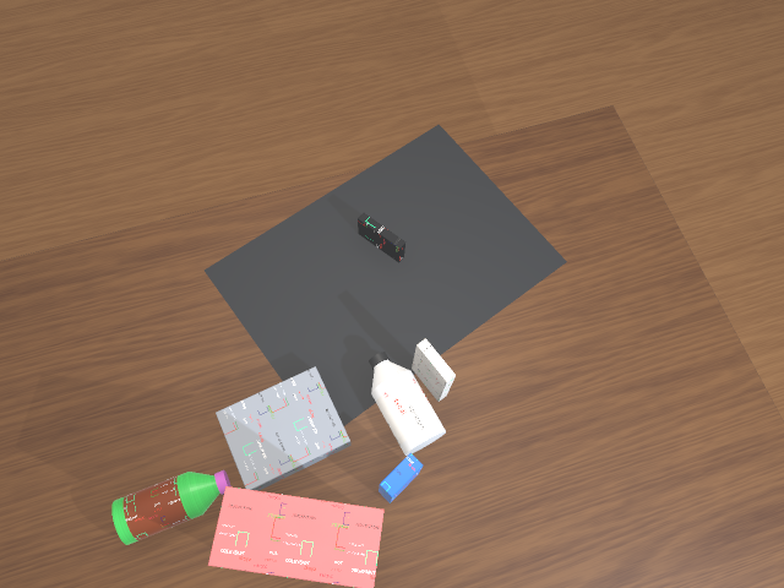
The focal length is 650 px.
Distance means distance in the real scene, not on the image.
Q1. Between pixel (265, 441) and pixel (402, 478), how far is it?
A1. 0.208 meters.

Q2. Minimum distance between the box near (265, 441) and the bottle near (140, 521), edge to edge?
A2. 0.018 meters.

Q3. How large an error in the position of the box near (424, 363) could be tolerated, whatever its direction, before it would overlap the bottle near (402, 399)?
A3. 0.011 meters.

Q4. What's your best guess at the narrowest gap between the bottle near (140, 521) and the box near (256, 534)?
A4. 0.036 meters.

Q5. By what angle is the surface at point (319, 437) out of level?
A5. 0 deg.

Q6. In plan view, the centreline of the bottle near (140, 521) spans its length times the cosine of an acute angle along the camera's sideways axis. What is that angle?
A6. 22 deg.

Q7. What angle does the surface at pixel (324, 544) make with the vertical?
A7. 90 deg.

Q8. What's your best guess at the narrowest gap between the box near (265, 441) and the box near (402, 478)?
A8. 0.075 meters.

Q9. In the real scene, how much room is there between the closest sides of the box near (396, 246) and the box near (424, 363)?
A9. 0.173 meters.

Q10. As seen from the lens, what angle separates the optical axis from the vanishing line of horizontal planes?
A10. 68 deg.

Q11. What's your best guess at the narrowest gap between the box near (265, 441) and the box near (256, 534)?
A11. 0.014 meters.

